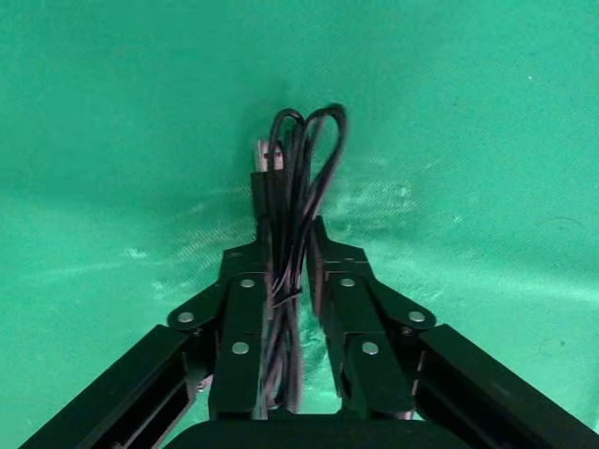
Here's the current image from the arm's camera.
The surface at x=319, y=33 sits 0.158 meters from the camera.
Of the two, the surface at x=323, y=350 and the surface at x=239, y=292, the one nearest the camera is the surface at x=239, y=292.
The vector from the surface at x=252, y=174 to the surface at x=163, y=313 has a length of 0.071 meters.
